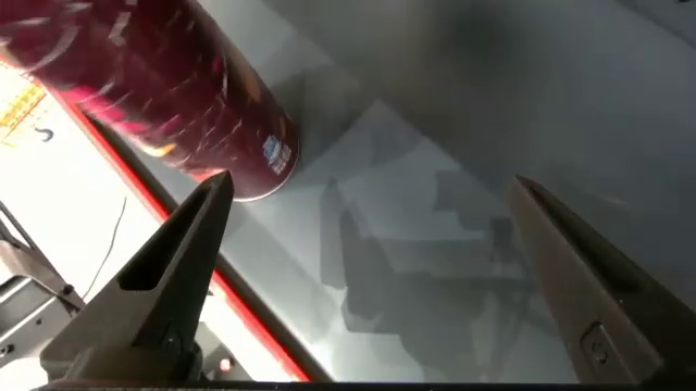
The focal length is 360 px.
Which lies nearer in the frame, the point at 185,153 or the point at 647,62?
the point at 185,153

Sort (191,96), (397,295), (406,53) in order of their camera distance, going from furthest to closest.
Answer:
(406,53) > (397,295) > (191,96)

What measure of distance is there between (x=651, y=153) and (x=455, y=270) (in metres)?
0.145

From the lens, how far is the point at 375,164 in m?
0.227

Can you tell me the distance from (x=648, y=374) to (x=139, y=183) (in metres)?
0.258

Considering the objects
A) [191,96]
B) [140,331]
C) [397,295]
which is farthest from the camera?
[397,295]

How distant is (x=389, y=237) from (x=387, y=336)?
5.7 cm

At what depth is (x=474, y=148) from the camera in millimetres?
225

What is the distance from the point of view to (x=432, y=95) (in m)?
0.236

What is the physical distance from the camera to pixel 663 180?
0.211 metres

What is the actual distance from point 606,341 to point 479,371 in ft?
0.443

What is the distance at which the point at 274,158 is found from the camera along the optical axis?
19.8 centimetres

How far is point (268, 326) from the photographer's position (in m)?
0.207

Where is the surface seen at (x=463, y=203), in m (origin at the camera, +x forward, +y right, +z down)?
(0.216, 0.073, 0.006)

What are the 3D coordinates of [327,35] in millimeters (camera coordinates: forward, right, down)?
(255, -13, -115)

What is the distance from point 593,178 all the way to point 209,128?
22.0cm

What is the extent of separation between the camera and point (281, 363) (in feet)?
0.665

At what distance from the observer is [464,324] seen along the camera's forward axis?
0.199 meters

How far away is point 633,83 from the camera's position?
0.228 meters

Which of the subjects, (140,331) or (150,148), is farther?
(150,148)

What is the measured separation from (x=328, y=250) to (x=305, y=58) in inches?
5.41

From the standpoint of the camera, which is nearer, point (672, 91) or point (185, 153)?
point (185, 153)

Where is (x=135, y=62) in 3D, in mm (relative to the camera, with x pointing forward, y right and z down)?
(96, -58, -36)
